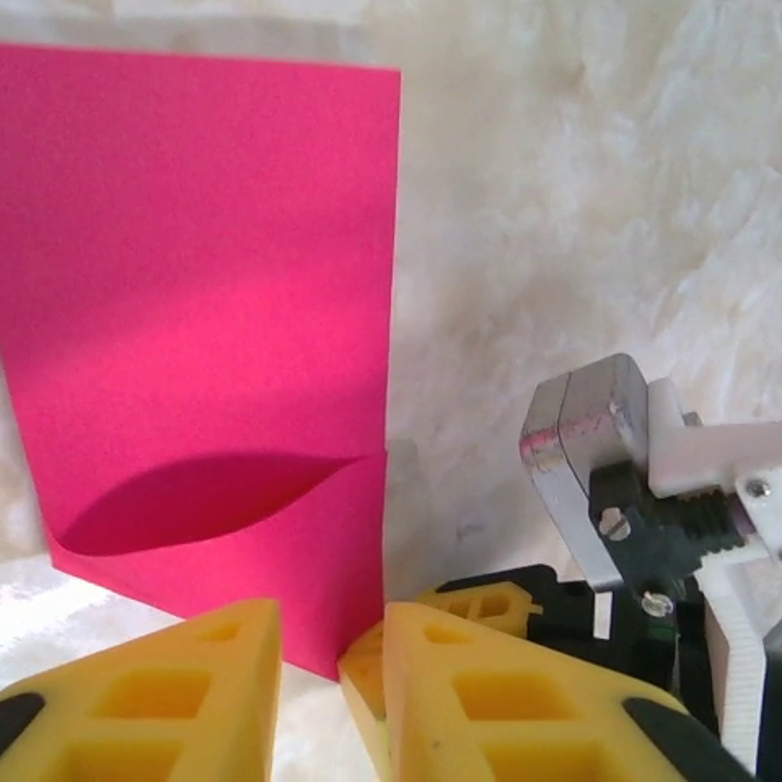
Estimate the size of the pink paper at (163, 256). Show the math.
Actual size ≈ 12.4 cm
Endpoints: (152, 604), (170, 55)
Apparent size = √((170 − 152)² + (604 − 55)²) = 549 px
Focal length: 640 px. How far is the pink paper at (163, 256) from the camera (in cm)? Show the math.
Depth = focal length × actual size ÷ apparent size = 640 × 12.4 ÷ 549 = 14.5 cm
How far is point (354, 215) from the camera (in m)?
0.167
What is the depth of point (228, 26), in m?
0.137
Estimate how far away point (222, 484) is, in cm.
16.1
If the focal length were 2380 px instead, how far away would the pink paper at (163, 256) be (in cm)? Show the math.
Depth = focal length × actual size ÷ apparent size = 2380 × 12.4 ÷ 549 = 53.8 cm
